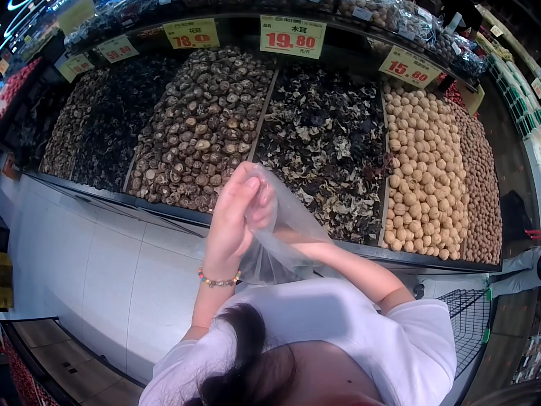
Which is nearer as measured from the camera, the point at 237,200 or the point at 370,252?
the point at 237,200

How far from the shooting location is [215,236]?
0.24 m

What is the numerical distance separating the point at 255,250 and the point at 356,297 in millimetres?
177

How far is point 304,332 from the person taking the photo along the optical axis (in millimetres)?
200

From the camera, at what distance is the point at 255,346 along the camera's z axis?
18.0cm

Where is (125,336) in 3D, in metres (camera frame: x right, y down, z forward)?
(-1.090, 0.999, 1.113)

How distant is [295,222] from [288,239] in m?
0.09

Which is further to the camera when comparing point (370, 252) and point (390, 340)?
point (370, 252)

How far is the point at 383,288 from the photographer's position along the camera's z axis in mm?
336

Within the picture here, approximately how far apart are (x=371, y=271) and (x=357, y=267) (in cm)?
3.0

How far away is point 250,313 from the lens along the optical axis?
22.4 centimetres

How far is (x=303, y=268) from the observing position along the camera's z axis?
1.300 ft

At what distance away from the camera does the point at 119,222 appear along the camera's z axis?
1359 mm

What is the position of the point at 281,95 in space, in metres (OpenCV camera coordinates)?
(0.037, -0.363, 0.662)

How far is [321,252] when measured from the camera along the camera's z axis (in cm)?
36.6

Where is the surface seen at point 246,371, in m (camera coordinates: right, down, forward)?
(-0.022, 0.159, 0.156)

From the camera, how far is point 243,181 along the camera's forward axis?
24.8 centimetres

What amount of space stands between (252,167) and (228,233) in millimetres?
80

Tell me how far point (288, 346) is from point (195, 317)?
8.38 inches

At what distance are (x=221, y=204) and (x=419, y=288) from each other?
1524mm
